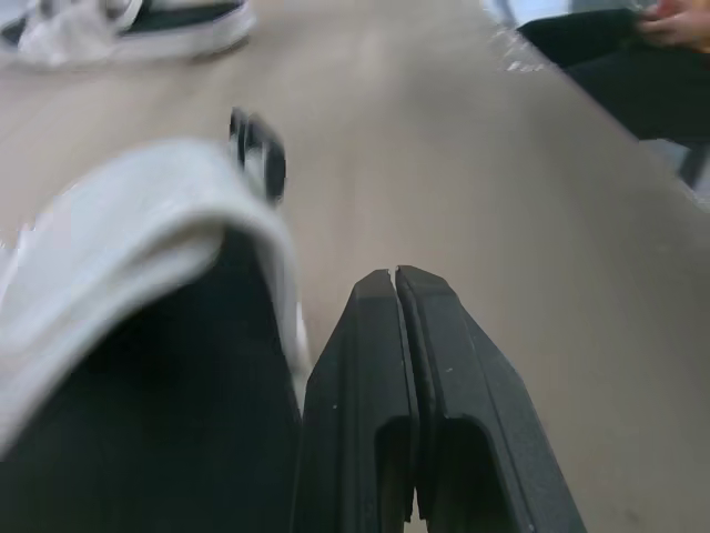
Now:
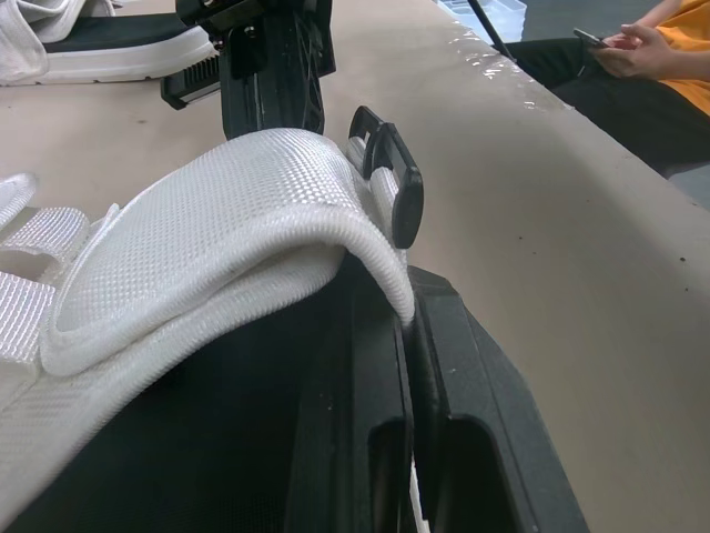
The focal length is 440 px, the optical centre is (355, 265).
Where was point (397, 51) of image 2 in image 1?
[413, 35]
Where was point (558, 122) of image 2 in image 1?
[543, 102]
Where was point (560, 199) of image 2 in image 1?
[524, 170]
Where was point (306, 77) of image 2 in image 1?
moved
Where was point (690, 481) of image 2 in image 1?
[563, 377]
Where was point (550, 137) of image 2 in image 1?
[532, 115]
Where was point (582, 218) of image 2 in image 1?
[539, 186]
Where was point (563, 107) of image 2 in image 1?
[552, 87]
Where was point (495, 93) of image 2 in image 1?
[493, 75]
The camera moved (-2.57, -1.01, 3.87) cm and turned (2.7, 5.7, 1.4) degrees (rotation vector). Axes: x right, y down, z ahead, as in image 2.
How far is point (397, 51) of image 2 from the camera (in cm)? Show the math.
Match in image 1: (413, 35)
Lens distortion: small
With the camera's turn undone = (413, 35) rotated by (-2.7, -5.7, -1.4) degrees = (363, 62)
Disparity in x = 363 - 397 = -34 px
Pixels from centre = 363 - 355 = 8 px
Depth = (focal length * move right - pixels from centre * move ahead) / disparity = (440 * (-2.57) - 8 * 3.87) / (-34) = (-1130.8 - 30.96) / (-34) = -1161.76 / (-34) = 34.2 cm
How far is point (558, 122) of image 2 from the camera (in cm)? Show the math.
Match in image 1: (543, 102)
Lens distortion: small
With the camera's turn undone = (543, 102) rotated by (-2.7, -5.7, -1.4) degrees = (487, 127)
Disparity in x = 487 - 558 = -71 px
Pixels from centre = 487 - 355 = 132 px
Depth = (focal length * move right - pixels from centre * move ahead) / disparity = (440 * (-2.57) - 132 * 3.87) / (-71) = (-1130.8 - 510.84) / (-71) = -1641.64 / (-71) = 23.1 cm
